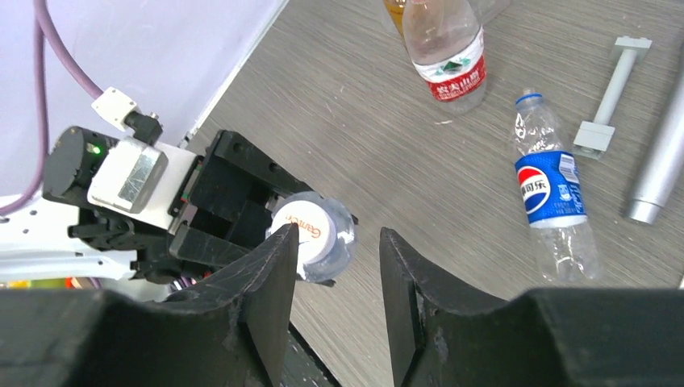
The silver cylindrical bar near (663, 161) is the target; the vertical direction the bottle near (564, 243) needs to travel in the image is up.
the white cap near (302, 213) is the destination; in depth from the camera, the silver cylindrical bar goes closer
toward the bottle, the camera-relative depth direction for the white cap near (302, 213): farther
